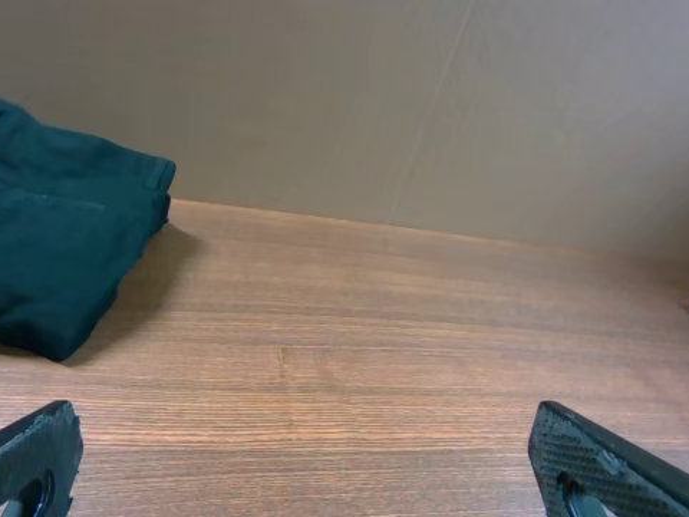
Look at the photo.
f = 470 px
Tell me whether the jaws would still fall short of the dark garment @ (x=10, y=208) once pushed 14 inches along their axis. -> No
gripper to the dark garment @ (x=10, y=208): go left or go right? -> Left
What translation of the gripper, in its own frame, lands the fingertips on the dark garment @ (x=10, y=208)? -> 8.9 inches left, then 1.9 inches down, then 10.3 inches forward
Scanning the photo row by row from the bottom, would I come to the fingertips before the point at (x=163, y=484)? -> No
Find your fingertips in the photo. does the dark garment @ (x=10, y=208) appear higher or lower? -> Higher
